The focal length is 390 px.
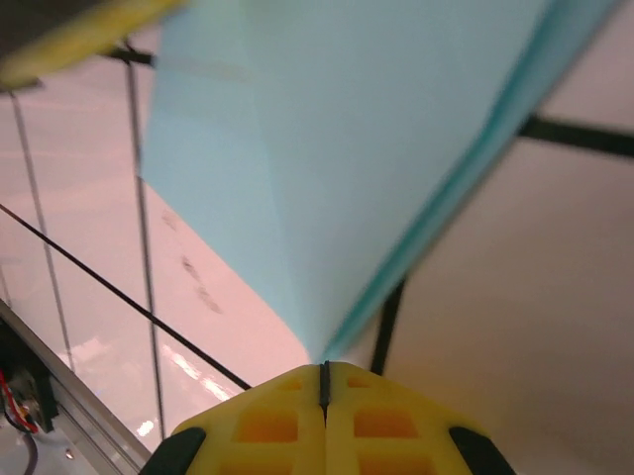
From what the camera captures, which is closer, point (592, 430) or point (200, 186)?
point (592, 430)

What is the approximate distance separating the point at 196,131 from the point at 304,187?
0.040 meters

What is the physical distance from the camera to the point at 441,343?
8.5 cm

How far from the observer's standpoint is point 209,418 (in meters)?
0.067

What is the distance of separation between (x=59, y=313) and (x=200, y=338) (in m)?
0.147

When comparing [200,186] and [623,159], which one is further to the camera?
[200,186]

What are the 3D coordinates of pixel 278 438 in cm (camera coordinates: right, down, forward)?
(-0.7, 3.7, 7.3)

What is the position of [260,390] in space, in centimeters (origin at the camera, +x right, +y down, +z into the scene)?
(-1.1, 2.9, 7.6)

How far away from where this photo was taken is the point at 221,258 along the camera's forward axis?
0.123 meters

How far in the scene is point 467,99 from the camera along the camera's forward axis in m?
0.067

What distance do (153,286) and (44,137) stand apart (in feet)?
0.292

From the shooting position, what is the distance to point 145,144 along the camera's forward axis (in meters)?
0.129

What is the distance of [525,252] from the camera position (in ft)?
0.227

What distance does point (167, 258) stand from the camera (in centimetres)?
14.2

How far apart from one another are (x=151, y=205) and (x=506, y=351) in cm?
11.9

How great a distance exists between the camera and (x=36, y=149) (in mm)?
184

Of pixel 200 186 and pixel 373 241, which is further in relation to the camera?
pixel 200 186

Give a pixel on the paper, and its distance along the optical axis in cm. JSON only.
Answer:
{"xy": [328, 148], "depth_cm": 8.7}
